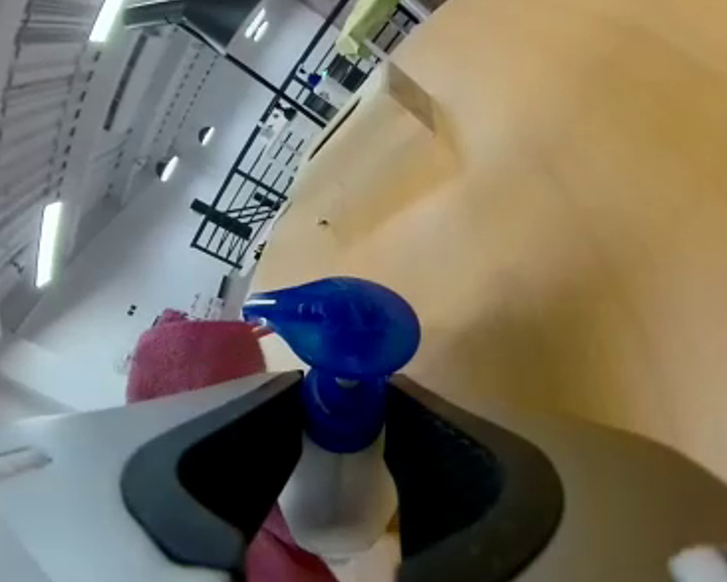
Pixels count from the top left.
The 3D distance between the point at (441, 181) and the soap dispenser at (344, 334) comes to 232 millimetres.
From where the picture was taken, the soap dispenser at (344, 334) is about 90 millimetres away.
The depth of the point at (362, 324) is 90 millimetres.
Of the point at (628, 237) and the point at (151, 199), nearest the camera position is the point at (628, 237).
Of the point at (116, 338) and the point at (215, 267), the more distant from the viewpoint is the point at (215, 267).
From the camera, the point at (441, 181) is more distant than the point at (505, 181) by 64 millimetres.
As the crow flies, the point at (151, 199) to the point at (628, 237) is 6561 millimetres.
